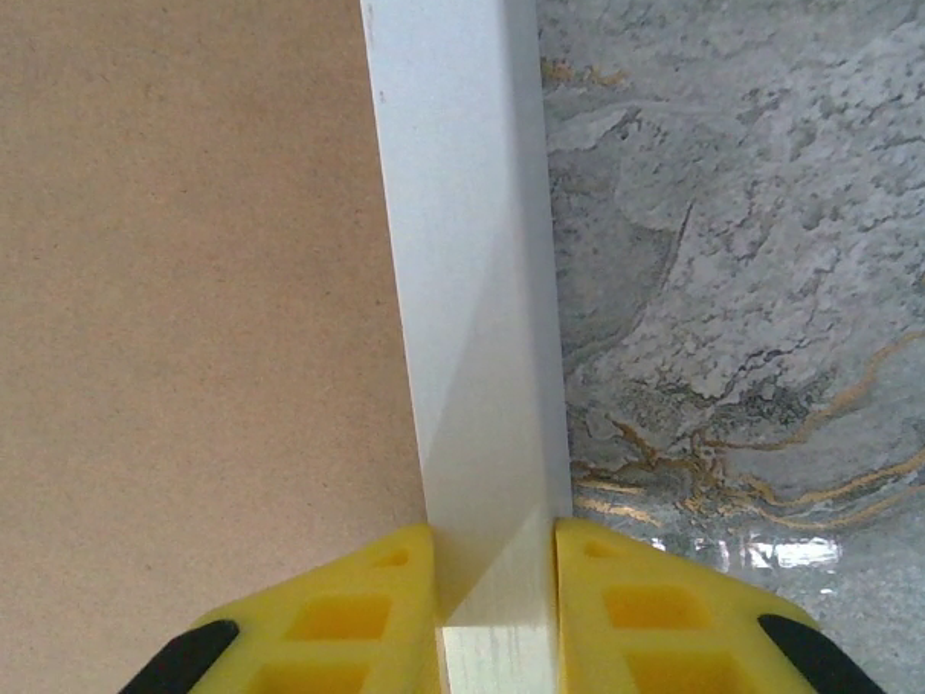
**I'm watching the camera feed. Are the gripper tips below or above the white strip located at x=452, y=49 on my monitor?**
below

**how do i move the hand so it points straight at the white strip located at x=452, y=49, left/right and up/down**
left by 0.2 in, up by 2.8 in

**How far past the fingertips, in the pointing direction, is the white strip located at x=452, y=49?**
about 0.7 in

